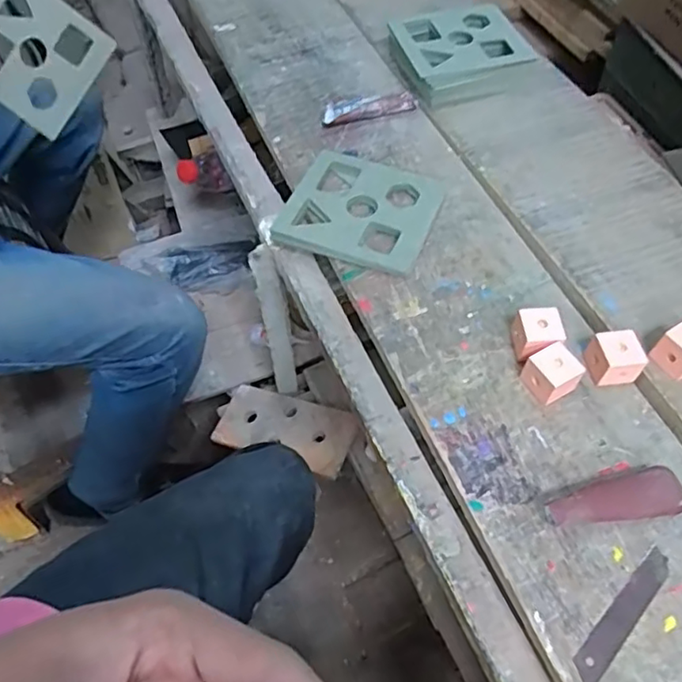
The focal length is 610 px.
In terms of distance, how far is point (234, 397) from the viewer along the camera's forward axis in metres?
0.880

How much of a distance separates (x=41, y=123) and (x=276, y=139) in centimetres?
24.9

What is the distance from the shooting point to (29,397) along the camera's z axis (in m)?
1.237

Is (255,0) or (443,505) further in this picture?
(255,0)

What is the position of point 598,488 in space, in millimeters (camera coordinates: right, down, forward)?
(175, 100, 415)

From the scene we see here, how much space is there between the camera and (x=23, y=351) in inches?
25.07

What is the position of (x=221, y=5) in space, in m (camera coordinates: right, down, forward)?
(-0.162, -0.453, 0.824)

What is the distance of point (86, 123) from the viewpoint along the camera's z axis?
35.87 inches

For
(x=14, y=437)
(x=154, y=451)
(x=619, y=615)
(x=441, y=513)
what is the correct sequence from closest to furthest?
(x=619, y=615), (x=441, y=513), (x=154, y=451), (x=14, y=437)

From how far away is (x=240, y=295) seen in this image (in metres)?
0.955

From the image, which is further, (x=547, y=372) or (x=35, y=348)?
(x=35, y=348)

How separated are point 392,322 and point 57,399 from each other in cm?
96.6

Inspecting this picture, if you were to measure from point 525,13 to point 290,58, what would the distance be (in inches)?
47.24

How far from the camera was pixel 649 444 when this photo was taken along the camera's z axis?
0.461 meters

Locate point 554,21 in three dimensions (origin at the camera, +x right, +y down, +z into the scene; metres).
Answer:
(0.561, -0.840, 1.608)

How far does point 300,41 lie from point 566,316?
49.4 cm

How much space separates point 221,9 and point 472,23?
33.7 centimetres

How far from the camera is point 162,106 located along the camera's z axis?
3.909ft

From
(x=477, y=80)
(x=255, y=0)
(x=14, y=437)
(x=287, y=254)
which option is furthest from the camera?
(x=14, y=437)

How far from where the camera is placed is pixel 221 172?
3.136 feet

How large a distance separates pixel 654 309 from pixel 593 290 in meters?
0.054

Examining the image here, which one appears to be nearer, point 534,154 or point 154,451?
point 534,154

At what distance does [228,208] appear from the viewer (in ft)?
3.458
